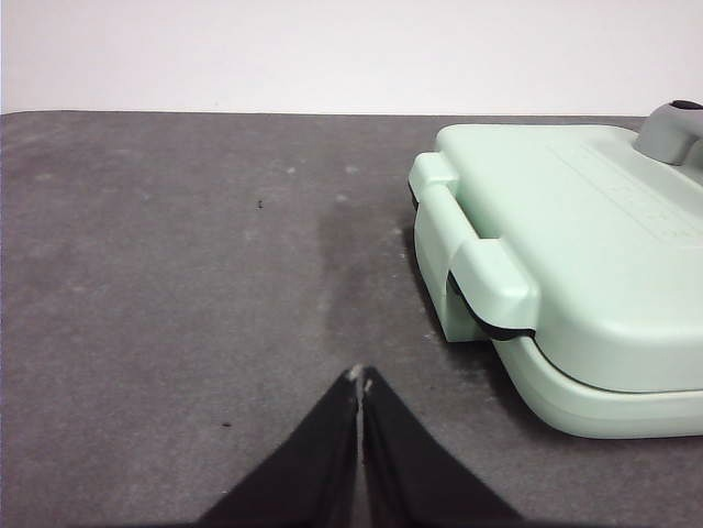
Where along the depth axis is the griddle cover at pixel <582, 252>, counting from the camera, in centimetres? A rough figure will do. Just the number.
23
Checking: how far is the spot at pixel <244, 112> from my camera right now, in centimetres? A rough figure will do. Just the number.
68
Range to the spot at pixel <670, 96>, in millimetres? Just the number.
743
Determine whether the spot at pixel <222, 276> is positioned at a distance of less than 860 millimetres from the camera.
yes
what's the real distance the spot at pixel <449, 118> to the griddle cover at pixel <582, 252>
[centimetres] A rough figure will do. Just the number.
50
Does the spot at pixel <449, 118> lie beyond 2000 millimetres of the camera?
no
